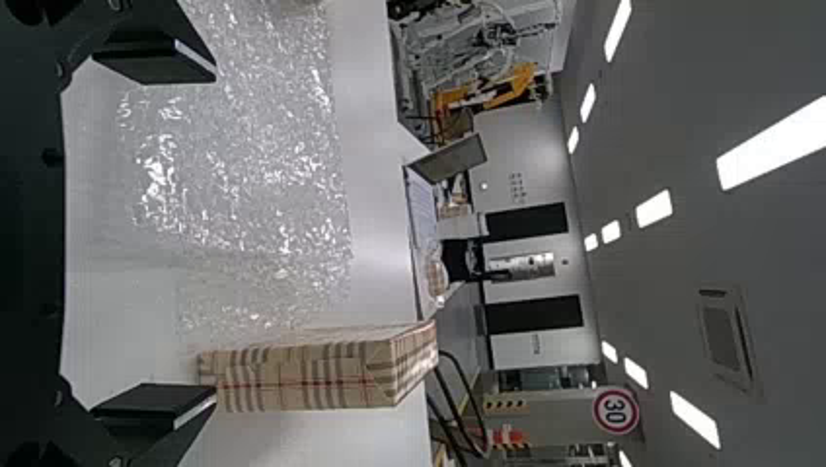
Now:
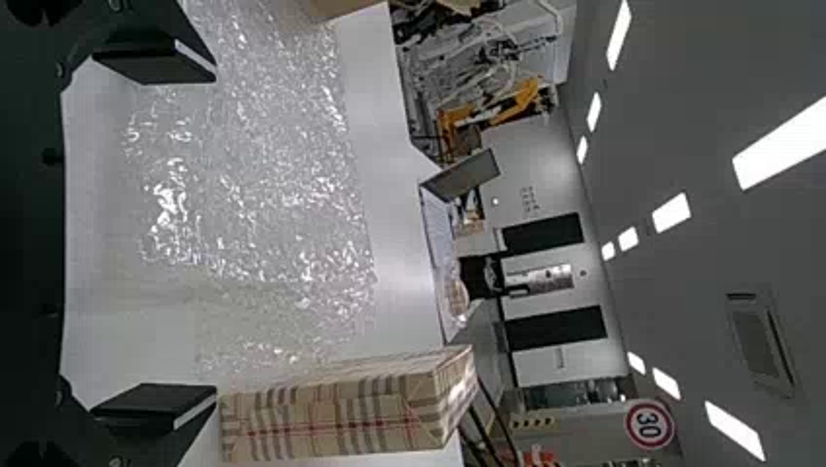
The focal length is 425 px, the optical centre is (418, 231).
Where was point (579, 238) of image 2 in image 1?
[564, 228]
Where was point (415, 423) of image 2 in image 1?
[372, 383]
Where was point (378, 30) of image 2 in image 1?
[372, 11]
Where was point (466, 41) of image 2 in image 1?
[465, 22]
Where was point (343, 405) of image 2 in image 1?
[309, 365]
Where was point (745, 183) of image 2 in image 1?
[726, 184]
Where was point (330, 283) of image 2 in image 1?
[307, 256]
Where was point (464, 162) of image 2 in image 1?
[452, 146]
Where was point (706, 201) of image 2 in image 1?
[688, 199]
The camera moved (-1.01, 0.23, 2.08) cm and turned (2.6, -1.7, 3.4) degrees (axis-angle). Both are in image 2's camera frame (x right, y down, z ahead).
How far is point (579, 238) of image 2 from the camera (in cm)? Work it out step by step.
Match in image 1: (564, 228)
Lens distortion: small
Without the rotation = (564, 228) rotated by (-2.6, 1.7, -3.4) degrees = (578, 238)
Shift in x = 578 − 579 = -1 px, too small to triangulate
Estimated depth ≈ 646.6 cm
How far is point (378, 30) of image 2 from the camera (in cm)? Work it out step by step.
Match in image 1: (372, 11)
Lens distortion: small
Without the rotation = (372, 11) rotated by (-2.6, 1.7, -3.4) degrees = (374, 38)
Shift in y = 38 − 30 = 8 px, too small to triangulate
Estimated depth ≈ 71.4 cm
